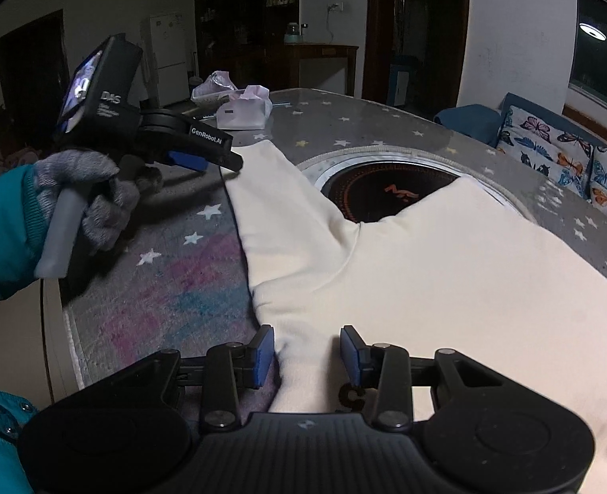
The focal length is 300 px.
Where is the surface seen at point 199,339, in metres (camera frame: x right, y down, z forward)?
(-0.065, 0.057, 0.169)

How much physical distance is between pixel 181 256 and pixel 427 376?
202mm

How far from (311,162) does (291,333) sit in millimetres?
252

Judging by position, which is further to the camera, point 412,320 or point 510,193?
point 510,193

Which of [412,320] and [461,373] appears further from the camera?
[412,320]

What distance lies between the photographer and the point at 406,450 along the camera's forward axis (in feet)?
0.14

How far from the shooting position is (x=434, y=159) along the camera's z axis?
0.39 m

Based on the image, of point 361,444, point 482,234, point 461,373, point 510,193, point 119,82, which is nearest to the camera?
point 361,444

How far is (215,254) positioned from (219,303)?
5.1cm

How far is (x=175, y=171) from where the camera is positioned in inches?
13.68

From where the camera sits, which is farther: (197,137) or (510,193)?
(510,193)

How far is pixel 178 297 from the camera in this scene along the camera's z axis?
194mm

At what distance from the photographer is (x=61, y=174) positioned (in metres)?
0.15

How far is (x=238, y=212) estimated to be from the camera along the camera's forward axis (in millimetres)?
264

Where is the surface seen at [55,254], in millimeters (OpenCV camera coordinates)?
(-173, 3, 152)

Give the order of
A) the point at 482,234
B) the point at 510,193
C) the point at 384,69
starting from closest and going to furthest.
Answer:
the point at 482,234, the point at 510,193, the point at 384,69

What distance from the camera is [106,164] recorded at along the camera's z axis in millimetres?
163

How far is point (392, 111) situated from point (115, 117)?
58.4 cm

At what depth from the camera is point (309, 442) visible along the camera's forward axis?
48mm

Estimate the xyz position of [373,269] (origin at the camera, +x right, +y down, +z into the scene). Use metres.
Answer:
(0.051, 0.016, 0.210)

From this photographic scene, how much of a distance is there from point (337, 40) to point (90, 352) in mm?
2790

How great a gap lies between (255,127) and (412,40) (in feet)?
12.58

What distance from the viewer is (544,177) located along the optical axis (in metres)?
0.39
